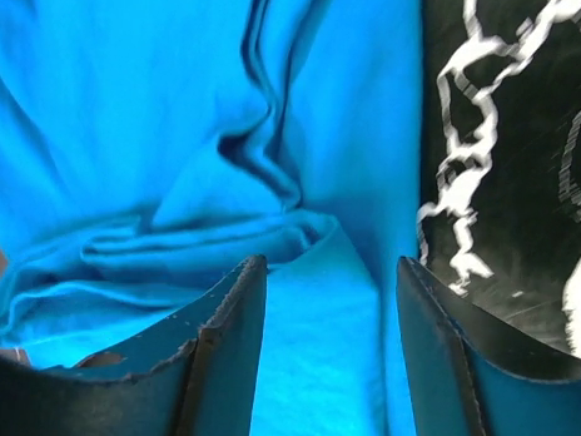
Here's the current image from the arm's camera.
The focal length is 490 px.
is the cloth @ (x=118, y=62) closer than 48 cm to the camera
(Y/N) Answer: Y
Taking depth into account, what's the distance between the spot at (x=415, y=214) and the cloth @ (x=118, y=62), in cm? Answer: 13.9 cm
Can you measure the spot at (x=294, y=202) to the spot at (x=471, y=416), in cm? Answer: 12.3 cm
Work out how far the spot at (x=415, y=214) is from the camera's viewpoint. Use cm. Answer: 17.0 cm
I want to know how far the spot at (x=253, y=174) is from the spot at (x=51, y=182). Use cm. Answer: 11.3 cm
how far is it the spot at (x=28, y=77) to the spot at (x=16, y=269)
Use cm. Answer: 9.1 cm
Tell me how far into the scene the spot at (x=51, y=182) sits, measured from the camera. Use cm. Answer: 24.2 cm
